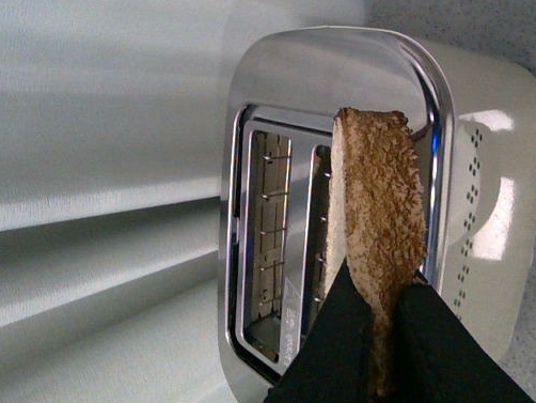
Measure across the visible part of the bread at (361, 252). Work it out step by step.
Real size ≈ 2.1 cm
Opposite edges: (327, 251), (424, 256)
Apparent size = √((424 - 327)² + (256 - 251)²) = 97 px
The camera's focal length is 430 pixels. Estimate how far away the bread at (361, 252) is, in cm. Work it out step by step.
Distance = focal length × real size / apparent size = 430 × 2.1 / 97 = 9.3 cm
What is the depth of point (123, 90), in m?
0.317
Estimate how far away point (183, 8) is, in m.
0.298
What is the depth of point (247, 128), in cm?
25.5
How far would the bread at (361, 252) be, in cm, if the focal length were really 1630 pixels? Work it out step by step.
Distance = focal length × real size / apparent size = 1630 × 2.1 / 97 = 35.3 cm
